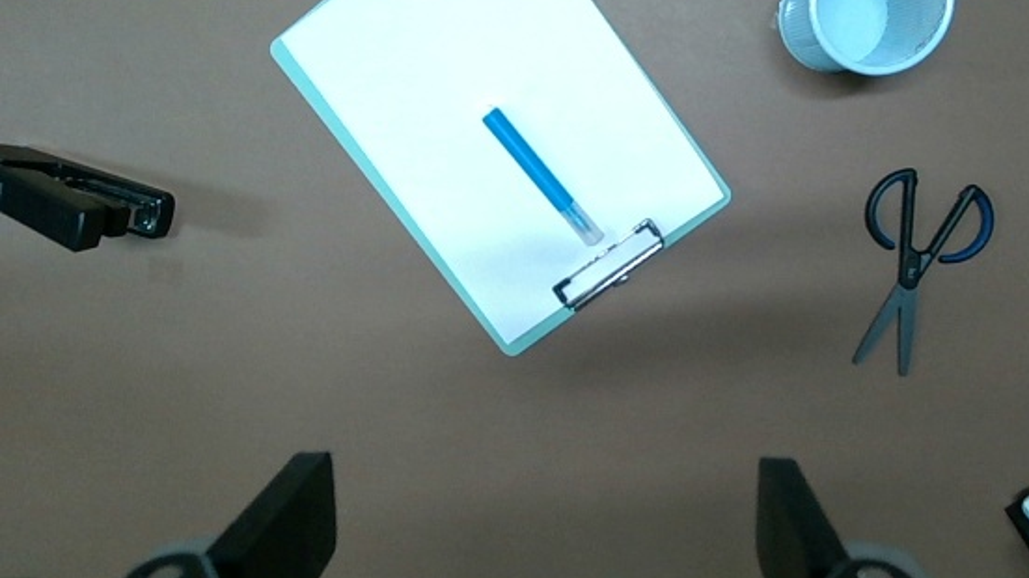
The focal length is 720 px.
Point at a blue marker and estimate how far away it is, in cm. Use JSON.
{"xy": [498, 125], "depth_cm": 54.5}
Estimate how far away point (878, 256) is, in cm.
56.1
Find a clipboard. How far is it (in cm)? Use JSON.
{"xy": [466, 23], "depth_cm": 54.6}
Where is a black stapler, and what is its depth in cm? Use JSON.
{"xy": [64, 200], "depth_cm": 49.3}
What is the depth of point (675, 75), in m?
0.548
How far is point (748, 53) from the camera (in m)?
0.543
